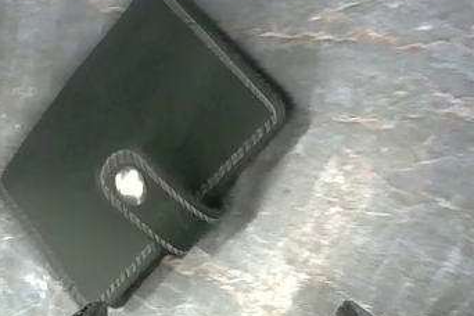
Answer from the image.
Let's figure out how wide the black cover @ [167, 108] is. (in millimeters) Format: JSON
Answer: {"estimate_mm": 105}
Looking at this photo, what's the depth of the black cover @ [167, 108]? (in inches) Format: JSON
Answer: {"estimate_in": 8.1}
